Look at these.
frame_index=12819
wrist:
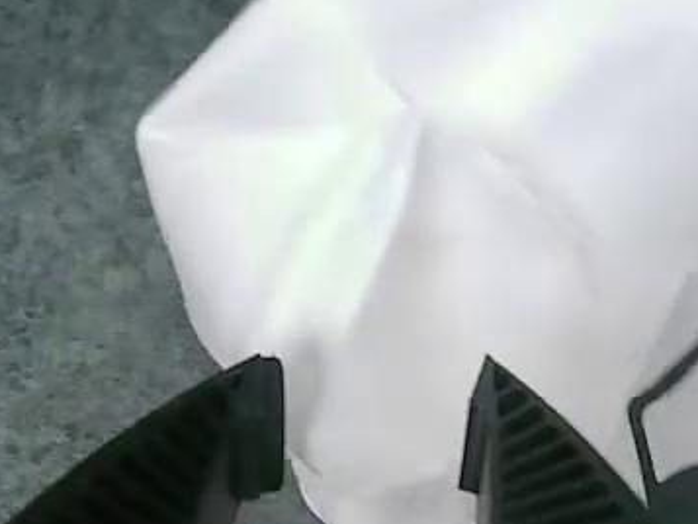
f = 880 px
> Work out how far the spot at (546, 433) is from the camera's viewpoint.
11.5 centimetres
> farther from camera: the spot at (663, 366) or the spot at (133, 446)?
the spot at (663, 366)
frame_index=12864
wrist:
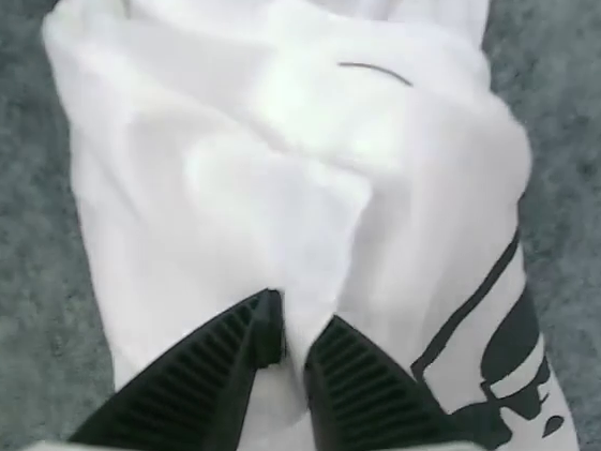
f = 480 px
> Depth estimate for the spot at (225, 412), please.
9.0 centimetres
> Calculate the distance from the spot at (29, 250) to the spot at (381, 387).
10.3 centimetres
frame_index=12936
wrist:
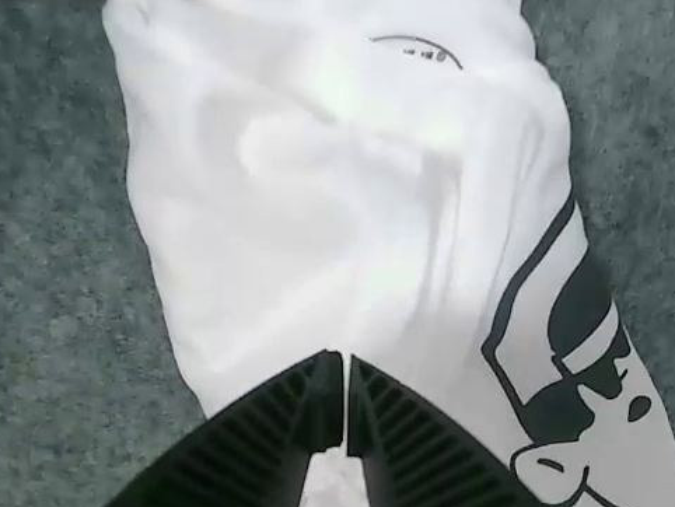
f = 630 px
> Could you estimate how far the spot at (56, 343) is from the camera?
18.8 centimetres
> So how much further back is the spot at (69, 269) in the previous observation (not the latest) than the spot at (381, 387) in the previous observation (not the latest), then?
4.4 centimetres
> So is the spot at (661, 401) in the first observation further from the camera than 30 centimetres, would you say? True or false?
false
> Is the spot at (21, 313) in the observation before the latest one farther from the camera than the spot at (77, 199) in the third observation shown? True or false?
false
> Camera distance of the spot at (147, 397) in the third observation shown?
19.4 centimetres
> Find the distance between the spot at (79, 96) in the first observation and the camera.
18.3 centimetres
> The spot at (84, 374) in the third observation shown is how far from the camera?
19.1 centimetres
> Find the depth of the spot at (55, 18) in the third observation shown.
16.6 centimetres
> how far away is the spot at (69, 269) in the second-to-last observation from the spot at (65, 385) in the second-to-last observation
3.8 centimetres
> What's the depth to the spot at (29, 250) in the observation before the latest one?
13.6 centimetres
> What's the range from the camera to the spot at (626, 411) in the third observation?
19.0 centimetres
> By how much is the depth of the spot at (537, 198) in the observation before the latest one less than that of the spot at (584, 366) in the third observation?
2.9 centimetres
